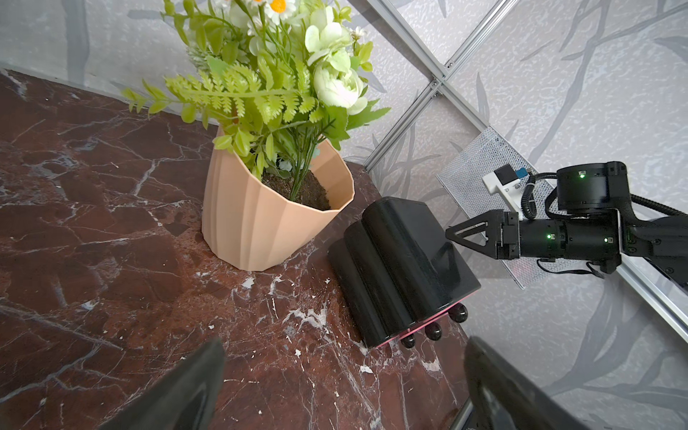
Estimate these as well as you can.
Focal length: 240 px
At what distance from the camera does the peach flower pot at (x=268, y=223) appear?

~28.7 centimetres

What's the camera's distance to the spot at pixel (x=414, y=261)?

~37.1 centimetres

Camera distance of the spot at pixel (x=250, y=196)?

~26.5 centimetres

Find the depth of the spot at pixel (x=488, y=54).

~72.0 centimetres

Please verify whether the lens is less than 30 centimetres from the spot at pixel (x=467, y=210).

no

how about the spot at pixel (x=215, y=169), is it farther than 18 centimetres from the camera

yes

